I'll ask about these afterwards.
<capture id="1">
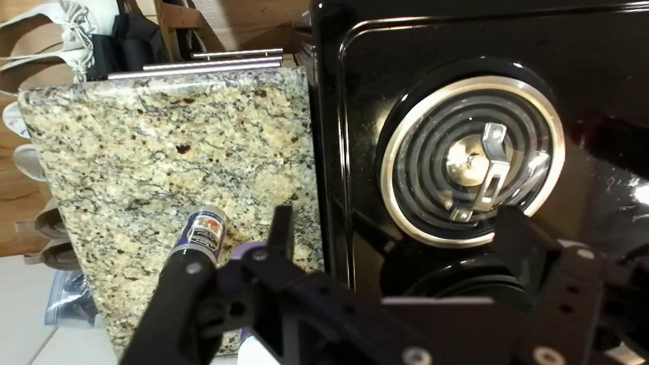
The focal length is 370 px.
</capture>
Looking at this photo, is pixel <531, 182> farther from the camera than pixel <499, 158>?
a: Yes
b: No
a
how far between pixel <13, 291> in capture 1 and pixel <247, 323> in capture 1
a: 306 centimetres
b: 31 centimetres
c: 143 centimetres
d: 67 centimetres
c
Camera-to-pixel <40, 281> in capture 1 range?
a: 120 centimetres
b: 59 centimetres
a
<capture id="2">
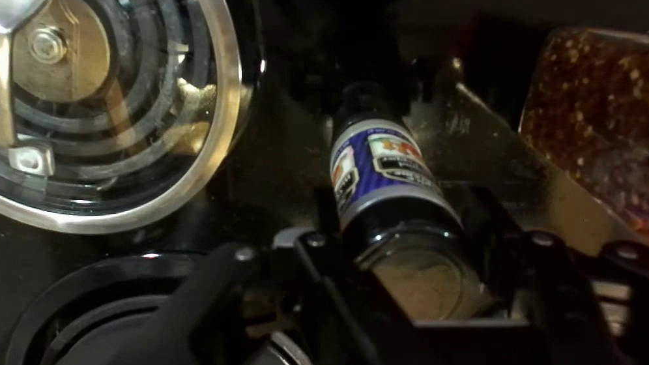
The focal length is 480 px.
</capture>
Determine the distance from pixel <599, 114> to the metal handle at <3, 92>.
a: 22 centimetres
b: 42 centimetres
a
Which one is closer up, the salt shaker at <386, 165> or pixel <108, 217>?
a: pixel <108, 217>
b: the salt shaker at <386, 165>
b
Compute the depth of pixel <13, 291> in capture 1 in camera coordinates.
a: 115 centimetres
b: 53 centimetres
a
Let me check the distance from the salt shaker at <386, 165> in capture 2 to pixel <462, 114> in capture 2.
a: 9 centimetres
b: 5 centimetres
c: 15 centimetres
a
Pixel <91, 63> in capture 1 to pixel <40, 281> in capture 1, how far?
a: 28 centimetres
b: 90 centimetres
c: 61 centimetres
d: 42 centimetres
b
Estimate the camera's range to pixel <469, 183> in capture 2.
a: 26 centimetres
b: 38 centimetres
a
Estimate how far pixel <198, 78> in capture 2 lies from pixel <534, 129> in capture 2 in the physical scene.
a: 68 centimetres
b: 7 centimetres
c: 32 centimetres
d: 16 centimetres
d
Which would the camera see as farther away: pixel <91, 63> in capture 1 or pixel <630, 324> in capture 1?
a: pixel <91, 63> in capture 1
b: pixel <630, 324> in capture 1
a
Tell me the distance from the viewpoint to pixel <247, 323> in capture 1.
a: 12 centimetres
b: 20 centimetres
a
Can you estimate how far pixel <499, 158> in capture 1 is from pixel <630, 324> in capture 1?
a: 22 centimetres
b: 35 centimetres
a
